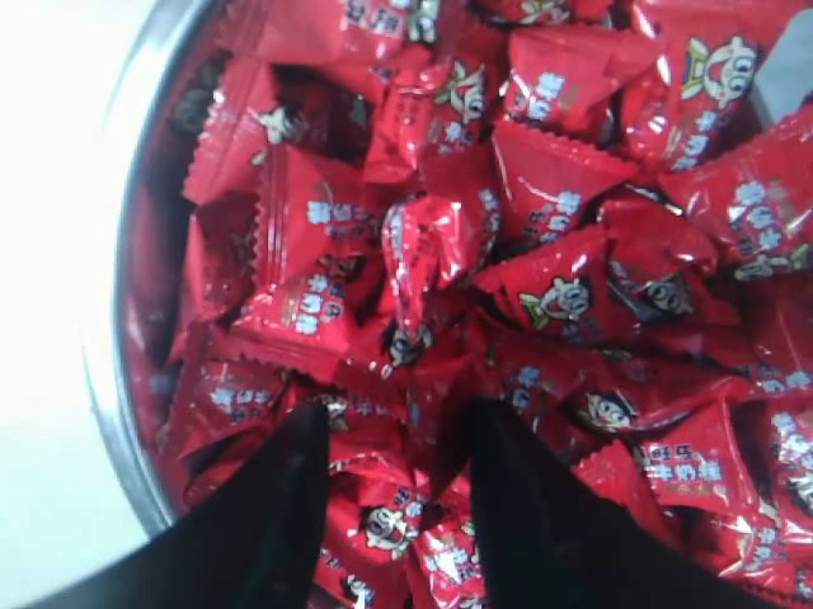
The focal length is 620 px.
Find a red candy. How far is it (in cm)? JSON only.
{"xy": [546, 202], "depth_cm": 12.7}
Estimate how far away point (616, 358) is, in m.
0.15
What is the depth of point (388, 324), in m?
0.14
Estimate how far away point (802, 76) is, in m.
0.13
